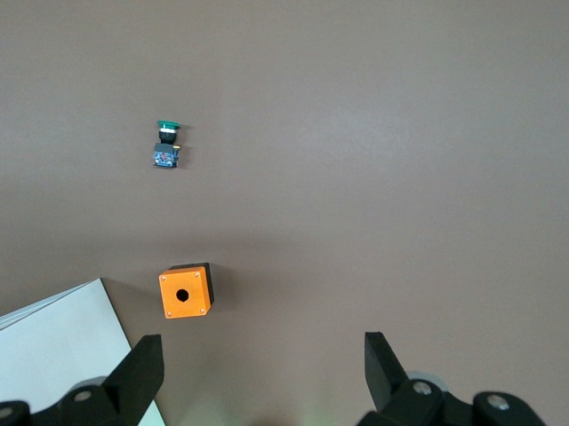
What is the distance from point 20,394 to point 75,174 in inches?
14.55

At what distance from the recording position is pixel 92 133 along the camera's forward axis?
619mm

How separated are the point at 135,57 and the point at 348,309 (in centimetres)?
59.6

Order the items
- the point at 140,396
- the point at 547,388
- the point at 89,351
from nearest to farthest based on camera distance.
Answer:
the point at 140,396, the point at 89,351, the point at 547,388

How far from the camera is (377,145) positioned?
60.7 cm

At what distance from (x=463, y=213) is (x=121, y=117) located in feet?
2.10

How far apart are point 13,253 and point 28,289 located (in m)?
0.07

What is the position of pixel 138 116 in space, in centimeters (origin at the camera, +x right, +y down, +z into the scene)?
(-26.6, -17.6, 61.3)

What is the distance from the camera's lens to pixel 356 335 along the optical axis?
2.137 feet

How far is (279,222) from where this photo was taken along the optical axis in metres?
0.63

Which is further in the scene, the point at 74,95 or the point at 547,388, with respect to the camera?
the point at 547,388

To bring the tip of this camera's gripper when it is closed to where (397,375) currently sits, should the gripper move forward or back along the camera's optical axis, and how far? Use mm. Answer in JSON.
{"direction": "back", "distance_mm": 49}

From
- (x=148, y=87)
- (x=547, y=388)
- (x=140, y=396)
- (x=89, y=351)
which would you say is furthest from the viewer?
(x=547, y=388)

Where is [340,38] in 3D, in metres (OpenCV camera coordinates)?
(0.093, -0.302, 0.587)

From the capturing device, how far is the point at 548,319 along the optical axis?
2.085 ft

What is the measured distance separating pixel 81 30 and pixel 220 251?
0.46 metres

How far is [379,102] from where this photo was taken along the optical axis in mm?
599

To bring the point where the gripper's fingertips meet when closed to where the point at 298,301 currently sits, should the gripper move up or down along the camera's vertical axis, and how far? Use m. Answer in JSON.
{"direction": "down", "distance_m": 0.104}

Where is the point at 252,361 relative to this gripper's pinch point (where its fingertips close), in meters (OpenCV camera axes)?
(-0.056, 0.226, 0.500)

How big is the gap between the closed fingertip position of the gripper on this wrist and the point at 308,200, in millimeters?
470

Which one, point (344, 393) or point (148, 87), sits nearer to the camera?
point (148, 87)

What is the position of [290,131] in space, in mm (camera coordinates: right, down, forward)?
(7, -146, 609)

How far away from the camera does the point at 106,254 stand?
0.65m

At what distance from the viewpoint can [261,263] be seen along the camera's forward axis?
639 mm

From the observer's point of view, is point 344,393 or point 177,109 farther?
point 344,393

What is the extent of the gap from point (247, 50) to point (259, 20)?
0.172 ft

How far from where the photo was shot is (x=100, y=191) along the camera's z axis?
631 mm
